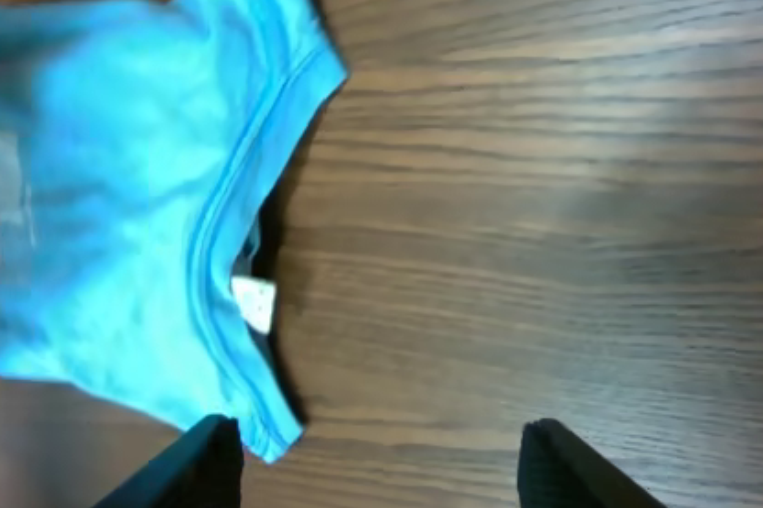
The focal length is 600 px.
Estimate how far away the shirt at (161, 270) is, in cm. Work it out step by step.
Physical span ≈ 21.9 cm
Edge pixels: (147, 0), (170, 423)
Apparent span = √((170 - 147)² + (423 - 0)²) = 424 px
Distance from the camera = focal length × physical span / apparent span = 600 × 21.9 / 424 = 31.0 cm
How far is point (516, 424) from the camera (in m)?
0.261
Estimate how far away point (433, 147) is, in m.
0.248
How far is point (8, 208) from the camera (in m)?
0.316
